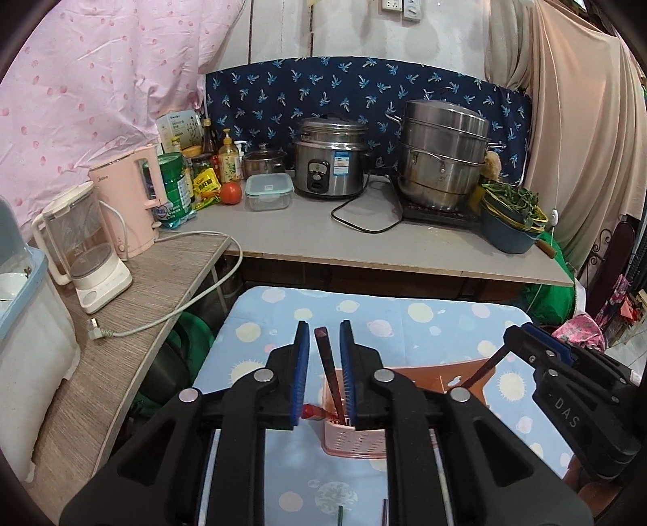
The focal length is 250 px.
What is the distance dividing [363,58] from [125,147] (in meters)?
0.893

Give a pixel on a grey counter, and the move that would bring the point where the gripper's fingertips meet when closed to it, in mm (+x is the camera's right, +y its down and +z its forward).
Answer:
(364, 242), offset (98, -85, 480)

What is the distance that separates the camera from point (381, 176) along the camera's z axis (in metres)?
1.057

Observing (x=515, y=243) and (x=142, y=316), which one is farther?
(x=515, y=243)

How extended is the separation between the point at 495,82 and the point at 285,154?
3.406 feet

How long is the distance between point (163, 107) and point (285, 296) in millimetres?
866

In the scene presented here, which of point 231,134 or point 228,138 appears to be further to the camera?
point 231,134

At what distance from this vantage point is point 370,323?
44.8 centimetres

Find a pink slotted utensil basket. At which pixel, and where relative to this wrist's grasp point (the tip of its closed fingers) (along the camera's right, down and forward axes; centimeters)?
(350,435), offset (2.5, 12.6, 5.9)

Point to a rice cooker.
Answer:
[330, 168]

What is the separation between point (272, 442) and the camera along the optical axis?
0.880 feet

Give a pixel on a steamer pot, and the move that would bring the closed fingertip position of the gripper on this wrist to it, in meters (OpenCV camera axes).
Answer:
(442,161), offset (0.323, -0.310, 0.452)

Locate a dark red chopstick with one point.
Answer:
(328, 364)

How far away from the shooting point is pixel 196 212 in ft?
2.378

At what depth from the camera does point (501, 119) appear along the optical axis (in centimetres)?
71.3

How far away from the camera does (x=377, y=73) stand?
737mm

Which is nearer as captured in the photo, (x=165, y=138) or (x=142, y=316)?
(x=142, y=316)

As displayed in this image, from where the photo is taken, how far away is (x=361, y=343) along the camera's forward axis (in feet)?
1.350

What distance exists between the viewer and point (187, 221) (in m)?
0.672

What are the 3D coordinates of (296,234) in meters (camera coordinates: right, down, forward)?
(-0.072, -0.072, 0.627)

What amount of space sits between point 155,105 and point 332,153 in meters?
0.692

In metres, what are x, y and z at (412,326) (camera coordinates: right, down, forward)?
(0.167, 0.120, 0.440)
